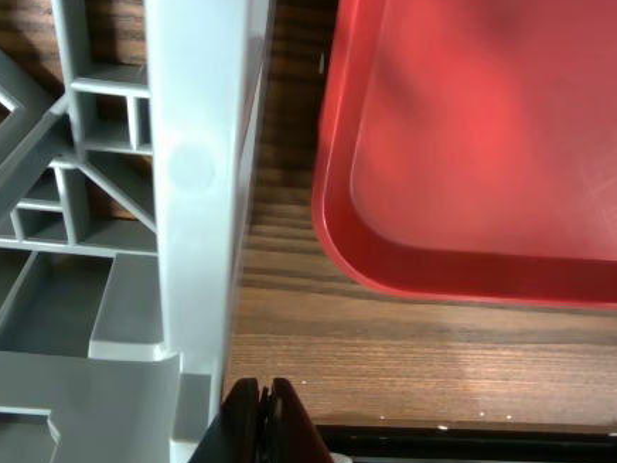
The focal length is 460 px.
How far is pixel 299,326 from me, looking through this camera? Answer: Somewhere near 221 mm.
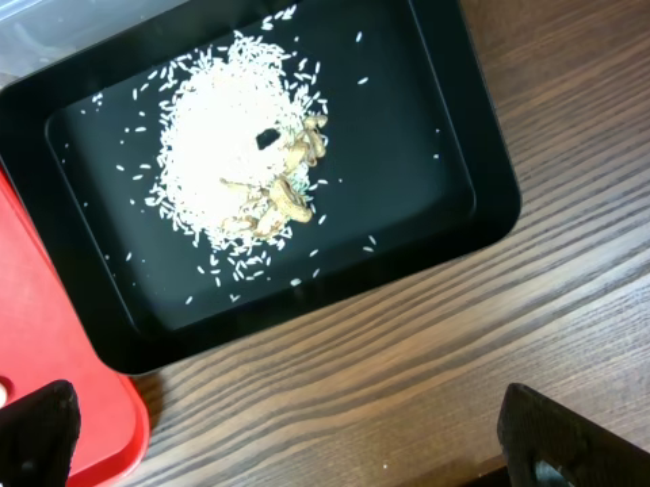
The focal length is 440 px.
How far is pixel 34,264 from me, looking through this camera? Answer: Somewhere near 285 mm.
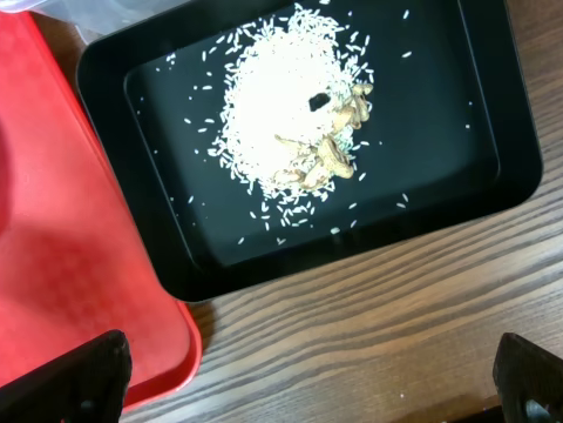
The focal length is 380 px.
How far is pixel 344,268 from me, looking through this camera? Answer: Somewhere near 297 mm.
